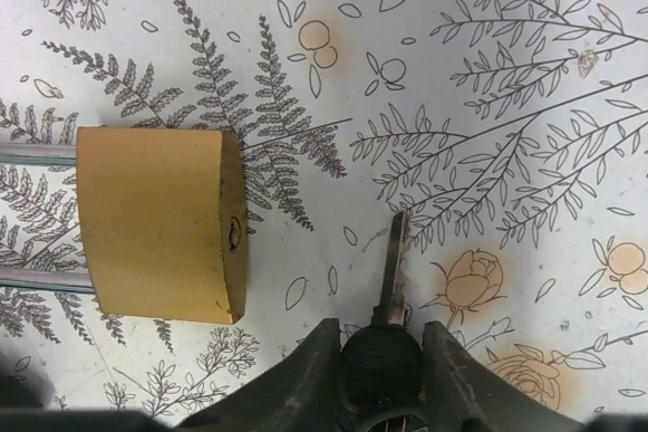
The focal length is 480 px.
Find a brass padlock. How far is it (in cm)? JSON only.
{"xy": [162, 189], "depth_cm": 13.4}
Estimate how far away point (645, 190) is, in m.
0.134
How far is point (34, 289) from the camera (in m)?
0.164
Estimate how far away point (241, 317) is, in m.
0.151
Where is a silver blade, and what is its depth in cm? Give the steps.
Pixel: (388, 312)
Endpoints: (387, 323), (393, 219)
Apparent size = sqrt((393 - 387)**2 + (323 - 219)**2) = 104 px
Physical size ~ 3.2 cm
Depth = focal length * physical size / apparent size = 480 * 3.2 / 104 = 14.8 cm
